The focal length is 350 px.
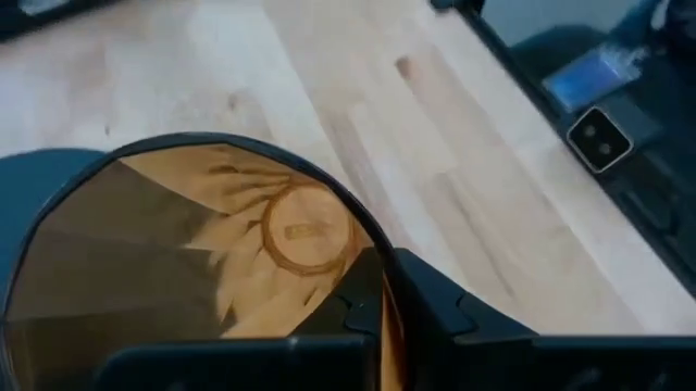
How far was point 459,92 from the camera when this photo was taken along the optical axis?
32.3 centimetres

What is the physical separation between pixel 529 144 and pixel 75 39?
49.2cm

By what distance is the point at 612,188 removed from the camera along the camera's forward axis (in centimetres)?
27.5

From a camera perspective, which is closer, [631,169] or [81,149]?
[631,169]

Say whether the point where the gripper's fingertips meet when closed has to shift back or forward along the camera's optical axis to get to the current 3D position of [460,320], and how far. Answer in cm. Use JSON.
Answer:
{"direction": "back", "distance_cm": 4.7}

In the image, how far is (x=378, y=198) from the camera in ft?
0.958

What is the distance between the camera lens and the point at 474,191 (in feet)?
0.941

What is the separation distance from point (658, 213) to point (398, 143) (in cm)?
20.4

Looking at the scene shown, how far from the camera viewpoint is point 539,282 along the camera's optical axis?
256mm

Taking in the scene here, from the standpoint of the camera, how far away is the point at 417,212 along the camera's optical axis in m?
0.285

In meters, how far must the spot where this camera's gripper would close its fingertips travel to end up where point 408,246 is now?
0.170

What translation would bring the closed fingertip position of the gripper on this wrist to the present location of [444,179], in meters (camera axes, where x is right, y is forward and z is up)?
(0.067, 0.184, 0.035)

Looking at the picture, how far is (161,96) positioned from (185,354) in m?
0.383

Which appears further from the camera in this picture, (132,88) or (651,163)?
(132,88)

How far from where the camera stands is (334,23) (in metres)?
0.370

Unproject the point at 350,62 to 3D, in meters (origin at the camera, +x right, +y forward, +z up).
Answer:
(0.000, 0.348, 0.136)

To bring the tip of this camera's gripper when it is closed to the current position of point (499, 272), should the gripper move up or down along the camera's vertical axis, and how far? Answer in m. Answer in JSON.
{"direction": "down", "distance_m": 0.035}

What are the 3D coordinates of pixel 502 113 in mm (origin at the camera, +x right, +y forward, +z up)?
(135, 311, 76)

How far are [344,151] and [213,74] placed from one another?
6.53 inches

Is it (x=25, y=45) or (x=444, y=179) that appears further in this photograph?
(x=25, y=45)

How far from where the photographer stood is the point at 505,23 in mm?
354

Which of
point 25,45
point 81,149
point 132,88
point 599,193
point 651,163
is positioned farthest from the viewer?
point 25,45

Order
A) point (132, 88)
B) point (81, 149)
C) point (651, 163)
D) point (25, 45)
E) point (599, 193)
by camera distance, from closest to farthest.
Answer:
point (651, 163)
point (599, 193)
point (81, 149)
point (132, 88)
point (25, 45)

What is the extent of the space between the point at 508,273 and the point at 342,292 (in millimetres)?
223

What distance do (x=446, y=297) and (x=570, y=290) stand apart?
231 millimetres

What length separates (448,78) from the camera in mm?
330

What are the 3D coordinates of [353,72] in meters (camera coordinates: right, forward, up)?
(0.003, 0.343, 0.124)
